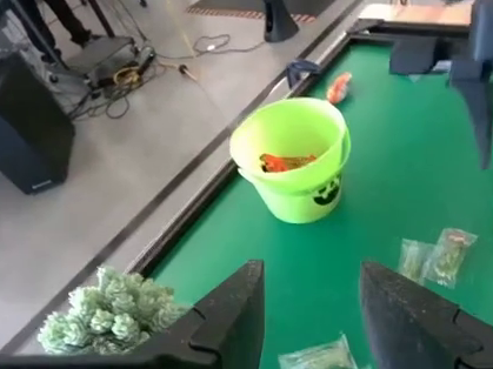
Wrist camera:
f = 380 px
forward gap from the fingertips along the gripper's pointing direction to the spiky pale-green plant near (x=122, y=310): 0.200 m
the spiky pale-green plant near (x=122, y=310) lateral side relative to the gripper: left
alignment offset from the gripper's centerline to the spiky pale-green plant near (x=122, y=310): left by 0.154 m, then down by 0.150 m
